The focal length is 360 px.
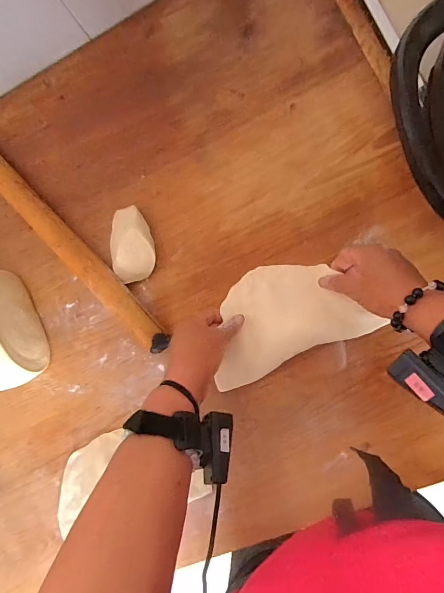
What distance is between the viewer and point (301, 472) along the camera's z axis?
0.47 meters

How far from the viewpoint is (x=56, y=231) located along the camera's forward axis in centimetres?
52.4

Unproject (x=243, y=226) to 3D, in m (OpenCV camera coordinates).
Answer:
(0.029, -0.095, 0.496)

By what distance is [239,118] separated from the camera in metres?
0.51

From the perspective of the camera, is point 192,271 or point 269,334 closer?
point 269,334

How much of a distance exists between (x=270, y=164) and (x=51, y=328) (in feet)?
1.31

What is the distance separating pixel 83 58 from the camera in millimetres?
564

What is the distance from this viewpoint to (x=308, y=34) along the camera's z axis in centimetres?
49.3

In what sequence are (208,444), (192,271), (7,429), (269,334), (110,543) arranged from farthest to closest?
(7,429)
(192,271)
(269,334)
(208,444)
(110,543)

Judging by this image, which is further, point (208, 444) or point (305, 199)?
point (305, 199)

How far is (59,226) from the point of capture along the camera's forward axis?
1.731 ft

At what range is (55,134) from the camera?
0.56 m

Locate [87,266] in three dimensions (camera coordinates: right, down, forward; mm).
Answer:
(-183, -41, 493)

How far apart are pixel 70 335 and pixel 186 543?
330 millimetres

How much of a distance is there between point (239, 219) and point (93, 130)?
0.27 metres

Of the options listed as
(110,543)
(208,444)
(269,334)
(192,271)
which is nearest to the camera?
(110,543)

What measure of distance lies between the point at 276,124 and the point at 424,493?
1.943 feet

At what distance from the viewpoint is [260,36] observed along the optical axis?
506 millimetres

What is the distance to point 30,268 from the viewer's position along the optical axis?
57.2cm

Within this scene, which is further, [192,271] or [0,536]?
[0,536]

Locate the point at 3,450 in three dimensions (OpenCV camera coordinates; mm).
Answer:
(-338, 237, 562)

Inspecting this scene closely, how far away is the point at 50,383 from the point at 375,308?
467mm

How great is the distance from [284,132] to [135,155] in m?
0.21
